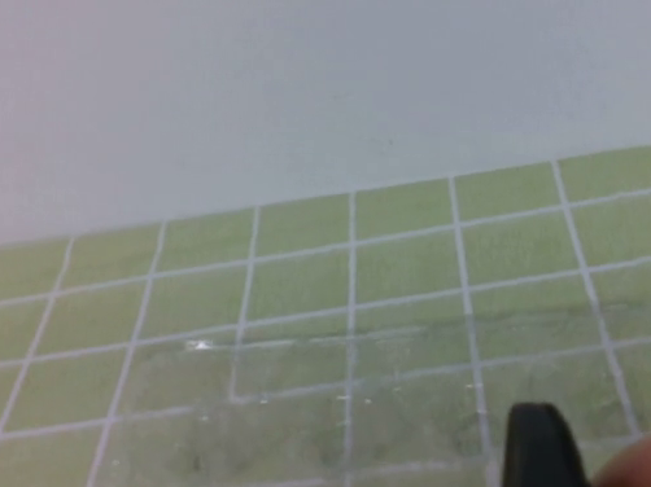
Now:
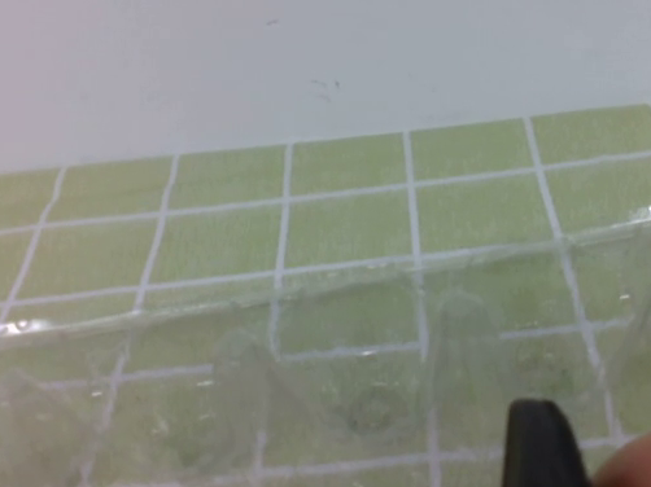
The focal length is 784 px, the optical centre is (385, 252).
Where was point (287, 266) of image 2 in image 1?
[358, 302]
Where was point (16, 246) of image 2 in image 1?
[133, 294]
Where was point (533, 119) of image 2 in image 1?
[559, 162]
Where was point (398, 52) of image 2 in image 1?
[440, 114]
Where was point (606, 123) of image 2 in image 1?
[622, 163]
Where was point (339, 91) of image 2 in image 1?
[391, 148]
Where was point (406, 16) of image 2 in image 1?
[446, 85]
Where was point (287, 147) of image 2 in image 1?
[350, 195]
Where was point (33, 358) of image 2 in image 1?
[160, 388]
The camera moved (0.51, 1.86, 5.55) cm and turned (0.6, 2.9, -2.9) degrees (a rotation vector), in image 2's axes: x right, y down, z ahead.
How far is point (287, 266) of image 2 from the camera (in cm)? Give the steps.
In image 1: (358, 302)
Lens distortion: small
With the camera's turn undone = (358, 302) rotated by (-0.6, -2.9, 2.9) degrees = (315, 308)
Shift in y = 308 - 266 = 42 px
Pixels from centre = 308 - 252 = 56 px
Depth = (focal length * move down - pixels from centre * move ahead) / shift = (784 * 1.86 - 56 * 5.55) / 42 = (1458.24 - 310.8) / 42 = 1147.44 / 42 = 27.3 cm
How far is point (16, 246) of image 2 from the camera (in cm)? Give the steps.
In image 1: (133, 294)
Lens distortion: small
With the camera's turn undone = (133, 294) rotated by (-0.6, -2.9, 2.9) degrees = (86, 289)
Shift in x = 86 - 16 = 70 px
Pixels from centre = 86 - 385 = -299 px
Depth = (focal length * move right - pixels from centre * move ahead) / shift = (784 * 0.51 - (-299) * 5.55) / 70 = (399.84 - (-1659.45)) / 70 = 2059.29 / 70 = 29.4 cm
